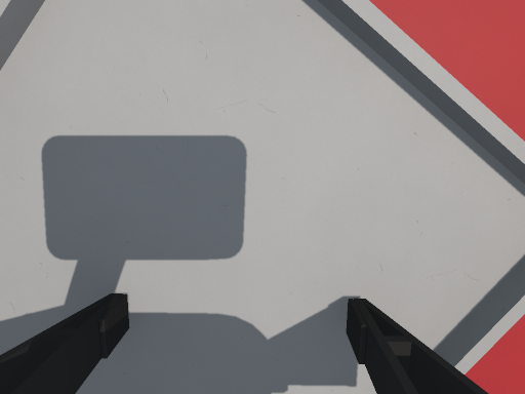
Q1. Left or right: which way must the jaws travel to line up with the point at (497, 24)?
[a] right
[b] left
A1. a

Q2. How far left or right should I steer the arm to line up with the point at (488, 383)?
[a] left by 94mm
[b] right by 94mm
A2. b

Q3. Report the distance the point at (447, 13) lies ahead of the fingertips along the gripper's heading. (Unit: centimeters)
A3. 0.8cm

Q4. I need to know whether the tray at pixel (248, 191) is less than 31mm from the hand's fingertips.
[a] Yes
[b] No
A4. b

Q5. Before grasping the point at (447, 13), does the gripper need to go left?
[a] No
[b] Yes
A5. a

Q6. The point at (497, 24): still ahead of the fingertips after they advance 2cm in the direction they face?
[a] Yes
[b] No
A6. b

